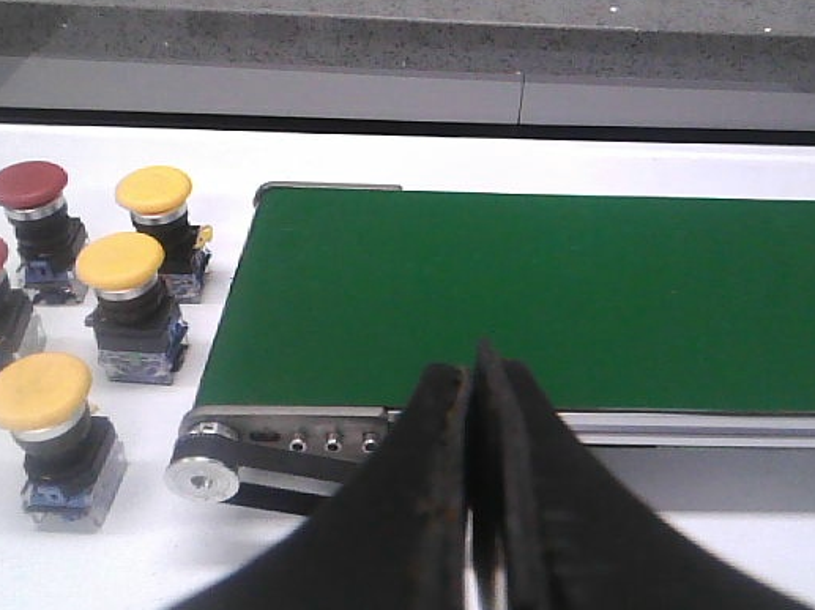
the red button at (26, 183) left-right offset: 22.6cm left
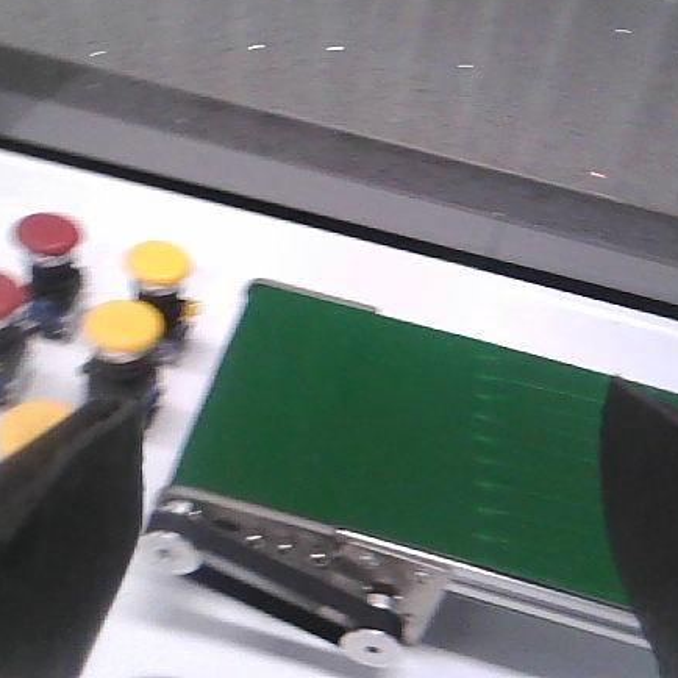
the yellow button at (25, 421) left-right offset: 15.0cm left
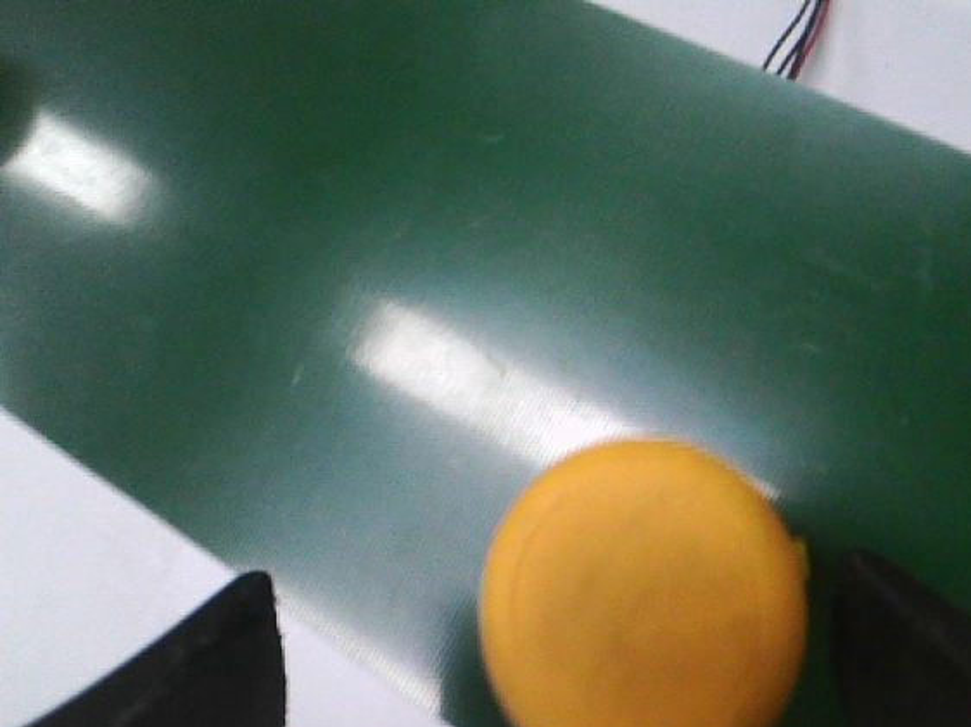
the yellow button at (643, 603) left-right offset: 1.1cm right
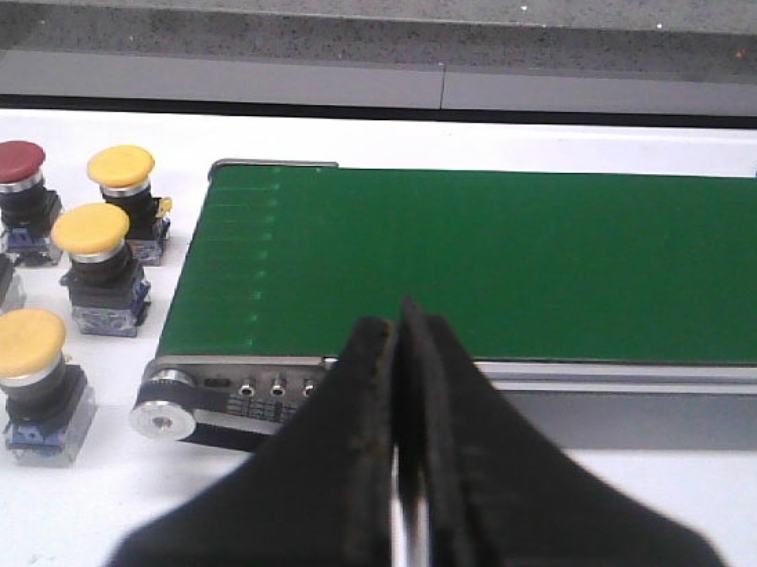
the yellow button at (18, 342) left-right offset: 16.7cm left
